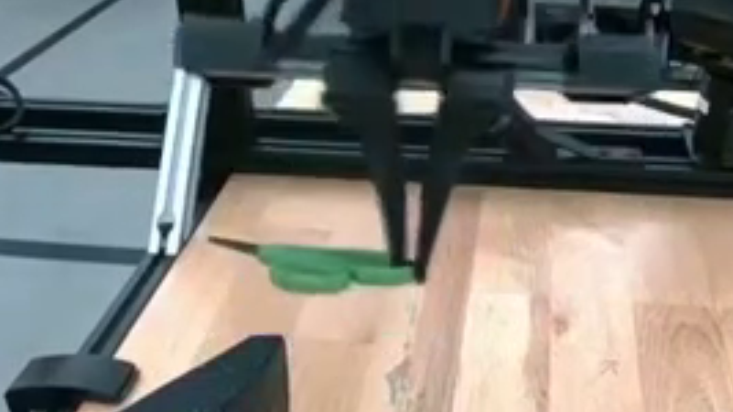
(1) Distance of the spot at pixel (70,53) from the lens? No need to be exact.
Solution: 328 centimeters
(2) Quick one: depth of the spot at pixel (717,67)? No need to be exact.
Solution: 58 centimeters
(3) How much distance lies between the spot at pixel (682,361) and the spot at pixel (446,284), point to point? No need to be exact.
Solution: 14 centimeters
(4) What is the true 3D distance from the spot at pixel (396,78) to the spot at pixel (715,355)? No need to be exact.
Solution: 25 centimeters
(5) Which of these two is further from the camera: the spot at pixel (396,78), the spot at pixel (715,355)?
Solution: the spot at pixel (715,355)
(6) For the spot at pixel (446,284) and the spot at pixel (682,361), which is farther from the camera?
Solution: the spot at pixel (446,284)
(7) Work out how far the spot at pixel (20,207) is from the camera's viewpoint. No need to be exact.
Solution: 243 centimeters
